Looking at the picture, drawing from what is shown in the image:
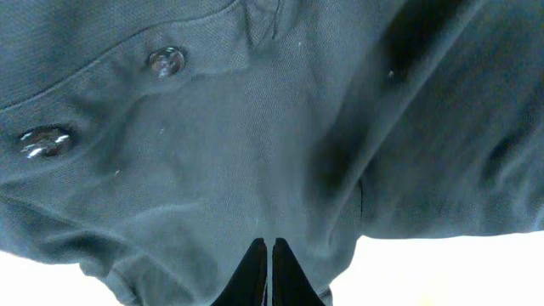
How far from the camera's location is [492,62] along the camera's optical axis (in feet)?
0.470

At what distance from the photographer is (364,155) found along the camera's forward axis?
15.9 cm

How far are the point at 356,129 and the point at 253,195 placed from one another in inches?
2.88

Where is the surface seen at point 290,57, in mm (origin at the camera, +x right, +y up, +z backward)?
(8, 44, -127)

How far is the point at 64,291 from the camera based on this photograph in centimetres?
21.1

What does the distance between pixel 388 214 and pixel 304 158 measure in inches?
3.06

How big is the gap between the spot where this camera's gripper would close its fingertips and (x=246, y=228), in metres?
0.095

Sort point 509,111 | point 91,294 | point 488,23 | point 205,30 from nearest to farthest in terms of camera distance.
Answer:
point 205,30
point 488,23
point 509,111
point 91,294

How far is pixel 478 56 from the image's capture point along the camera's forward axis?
5.55 inches

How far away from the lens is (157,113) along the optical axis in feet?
0.419

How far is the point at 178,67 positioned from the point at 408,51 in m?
0.108

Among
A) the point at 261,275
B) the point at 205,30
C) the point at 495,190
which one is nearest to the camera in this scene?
the point at 261,275

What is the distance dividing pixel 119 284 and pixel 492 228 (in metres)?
0.287

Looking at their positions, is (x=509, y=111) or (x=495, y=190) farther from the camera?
(x=495, y=190)

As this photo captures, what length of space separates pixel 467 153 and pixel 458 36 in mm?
78

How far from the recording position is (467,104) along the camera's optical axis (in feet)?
0.511

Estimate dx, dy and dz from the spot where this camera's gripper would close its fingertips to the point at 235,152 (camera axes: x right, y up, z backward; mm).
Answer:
(-20, 34, -59)

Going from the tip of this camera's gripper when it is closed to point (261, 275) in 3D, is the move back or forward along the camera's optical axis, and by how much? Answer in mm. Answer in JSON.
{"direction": "back", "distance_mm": 25}

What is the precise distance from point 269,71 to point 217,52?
27 mm

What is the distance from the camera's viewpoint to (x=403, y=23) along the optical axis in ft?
0.415

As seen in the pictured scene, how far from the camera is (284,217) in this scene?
7.25 inches

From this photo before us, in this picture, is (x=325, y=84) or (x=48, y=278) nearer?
(x=325, y=84)

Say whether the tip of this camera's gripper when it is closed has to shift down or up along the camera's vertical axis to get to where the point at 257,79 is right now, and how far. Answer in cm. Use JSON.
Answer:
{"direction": "up", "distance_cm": 6.9}

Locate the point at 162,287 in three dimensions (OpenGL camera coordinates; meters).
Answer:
(-0.085, -0.104, -0.212)

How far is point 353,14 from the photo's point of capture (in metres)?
0.120

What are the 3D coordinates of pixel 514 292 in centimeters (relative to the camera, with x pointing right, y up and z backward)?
(28.2, -16.3, -32.0)

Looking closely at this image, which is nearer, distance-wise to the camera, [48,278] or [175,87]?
[175,87]
